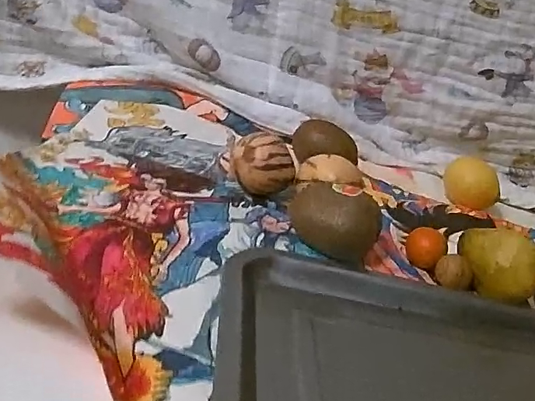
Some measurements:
[request] How wide does the hand have to open to take the striped tan fruit at pixel x=261, y=160? Answer in centimetres.
[reply] Close to 4.7 cm.
